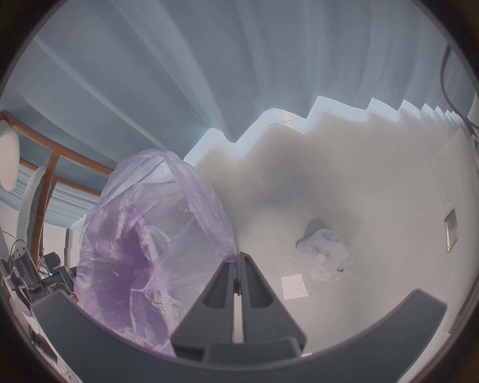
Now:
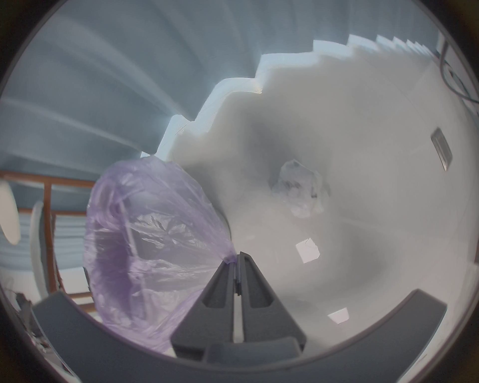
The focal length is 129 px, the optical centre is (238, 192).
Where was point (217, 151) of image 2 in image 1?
[250, 185]
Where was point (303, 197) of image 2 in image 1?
[328, 266]
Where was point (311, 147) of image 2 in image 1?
[345, 211]
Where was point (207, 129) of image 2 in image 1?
[244, 155]
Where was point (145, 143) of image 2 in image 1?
[173, 147]
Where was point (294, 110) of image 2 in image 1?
[338, 167]
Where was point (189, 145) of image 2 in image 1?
[219, 166]
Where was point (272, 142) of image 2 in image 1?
[309, 195]
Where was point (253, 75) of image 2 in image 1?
[305, 116]
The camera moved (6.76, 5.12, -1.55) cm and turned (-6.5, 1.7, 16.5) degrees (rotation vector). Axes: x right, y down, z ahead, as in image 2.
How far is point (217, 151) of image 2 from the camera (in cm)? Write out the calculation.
In image 1: (250, 185)
Lens distortion: small
With the camera's turn undone = (250, 185) rotated by (6.5, -1.7, -16.5) degrees = (242, 168)
Shift in x = 242 - 217 = 25 px
Pixels from centre = 242 - 238 = 4 px
Depth = (focal length * move right - pixels from centre * move ahead) / shift = (129 * 6.76 - 4 * (-1.55)) / 25 = (872.04 - (-6.2)) / 25 = 878.24 / 25 = 35.1 cm
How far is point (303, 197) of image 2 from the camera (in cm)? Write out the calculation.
In image 1: (328, 266)
Lens distortion: too large to triangulate
Depth by eye: about 20.7 cm
